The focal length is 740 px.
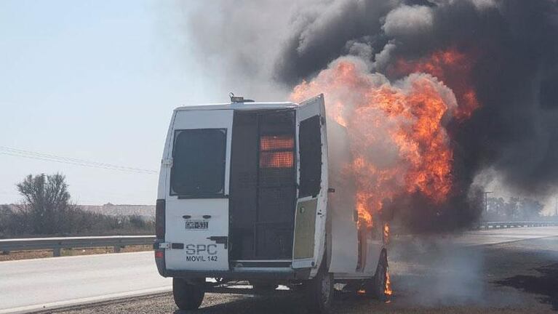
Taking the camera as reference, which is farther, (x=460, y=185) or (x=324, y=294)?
(x=460, y=185)

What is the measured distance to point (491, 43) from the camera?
732 inches

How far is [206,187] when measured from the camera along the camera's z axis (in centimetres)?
985

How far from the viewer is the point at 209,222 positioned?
974 centimetres

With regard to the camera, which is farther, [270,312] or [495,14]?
[495,14]

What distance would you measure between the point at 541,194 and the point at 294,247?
16.1m

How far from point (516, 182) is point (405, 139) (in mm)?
10102

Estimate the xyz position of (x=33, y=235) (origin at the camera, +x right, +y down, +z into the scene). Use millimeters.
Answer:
(-14487, 4664, 43500)

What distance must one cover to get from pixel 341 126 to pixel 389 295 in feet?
12.1

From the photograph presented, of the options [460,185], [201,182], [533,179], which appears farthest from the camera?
[533,179]

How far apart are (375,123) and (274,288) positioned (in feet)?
13.1

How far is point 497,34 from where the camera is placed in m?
19.0

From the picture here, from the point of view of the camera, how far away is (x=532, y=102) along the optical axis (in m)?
19.9

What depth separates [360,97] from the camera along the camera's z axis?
1358 centimetres

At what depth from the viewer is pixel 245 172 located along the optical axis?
10328 millimetres

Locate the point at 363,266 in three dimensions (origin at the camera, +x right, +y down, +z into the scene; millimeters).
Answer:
(1334, 1731, 11641)

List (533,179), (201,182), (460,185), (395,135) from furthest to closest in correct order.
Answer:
1. (533,179)
2. (460,185)
3. (395,135)
4. (201,182)

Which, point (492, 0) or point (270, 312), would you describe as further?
point (492, 0)

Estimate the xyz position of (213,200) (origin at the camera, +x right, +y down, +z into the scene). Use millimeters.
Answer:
(-870, 575, 9781)

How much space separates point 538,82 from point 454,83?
139 inches

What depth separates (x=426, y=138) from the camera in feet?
48.4

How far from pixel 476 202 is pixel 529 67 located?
437 centimetres

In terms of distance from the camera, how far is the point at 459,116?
17.8 m
